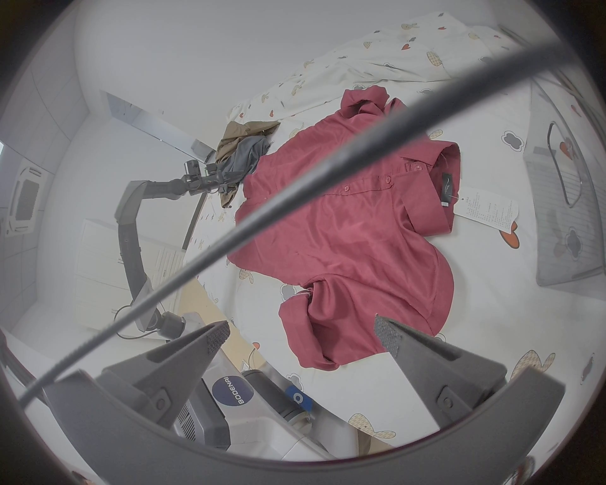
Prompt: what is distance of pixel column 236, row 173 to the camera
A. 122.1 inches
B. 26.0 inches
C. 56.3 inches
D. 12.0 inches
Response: B.

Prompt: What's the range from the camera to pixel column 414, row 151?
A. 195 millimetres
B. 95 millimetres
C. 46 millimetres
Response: A.

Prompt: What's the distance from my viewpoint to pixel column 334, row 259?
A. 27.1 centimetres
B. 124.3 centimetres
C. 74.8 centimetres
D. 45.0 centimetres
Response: A.

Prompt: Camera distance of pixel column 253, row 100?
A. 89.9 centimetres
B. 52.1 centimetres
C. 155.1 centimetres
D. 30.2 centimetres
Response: A.

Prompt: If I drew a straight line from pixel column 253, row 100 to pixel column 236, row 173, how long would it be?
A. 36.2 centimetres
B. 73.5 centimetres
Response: B.

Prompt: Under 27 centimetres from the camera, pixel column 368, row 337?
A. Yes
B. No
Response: A.

